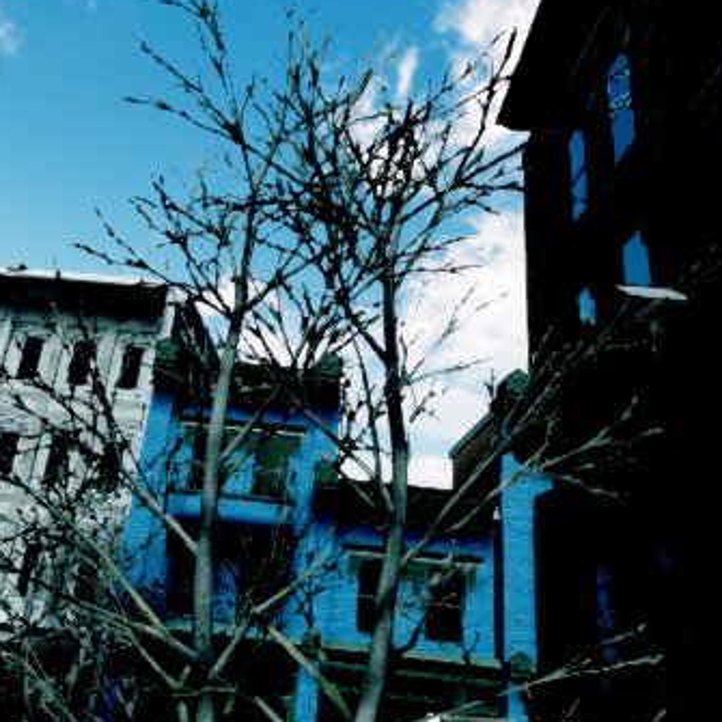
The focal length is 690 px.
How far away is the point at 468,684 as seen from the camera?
18.7 meters

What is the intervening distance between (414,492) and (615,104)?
12012 millimetres

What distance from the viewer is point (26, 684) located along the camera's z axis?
53.5 ft

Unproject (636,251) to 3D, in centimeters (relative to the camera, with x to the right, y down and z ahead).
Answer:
(360, -152, 936)

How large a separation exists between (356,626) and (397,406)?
14.1 meters

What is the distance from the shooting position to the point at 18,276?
20919mm

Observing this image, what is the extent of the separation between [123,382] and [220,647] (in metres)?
8.00

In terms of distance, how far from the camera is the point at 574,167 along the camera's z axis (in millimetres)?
12093

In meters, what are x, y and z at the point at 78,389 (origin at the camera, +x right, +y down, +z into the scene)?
(-8.73, 0.76, 20.70)

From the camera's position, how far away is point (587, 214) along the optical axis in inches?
432

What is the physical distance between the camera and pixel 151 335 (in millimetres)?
21417

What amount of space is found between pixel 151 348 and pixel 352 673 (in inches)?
423

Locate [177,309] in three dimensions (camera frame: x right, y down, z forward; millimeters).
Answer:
(-6076, -1796, 22078)

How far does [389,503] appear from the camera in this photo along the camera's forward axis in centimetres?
643

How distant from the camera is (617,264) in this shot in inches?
387

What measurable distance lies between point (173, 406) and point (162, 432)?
0.85 m

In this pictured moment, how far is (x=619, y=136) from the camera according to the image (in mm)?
10107
